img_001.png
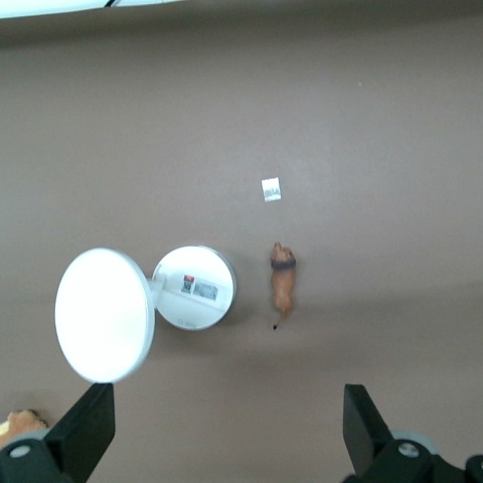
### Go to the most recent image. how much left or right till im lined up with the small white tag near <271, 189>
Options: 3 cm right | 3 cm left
3 cm right

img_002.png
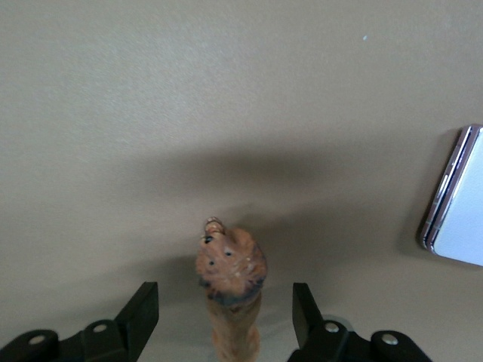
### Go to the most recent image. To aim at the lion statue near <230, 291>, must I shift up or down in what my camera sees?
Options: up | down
up

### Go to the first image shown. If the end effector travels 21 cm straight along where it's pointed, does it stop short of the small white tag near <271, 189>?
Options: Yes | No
Yes

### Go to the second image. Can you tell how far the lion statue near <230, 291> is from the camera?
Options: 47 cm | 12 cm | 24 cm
12 cm

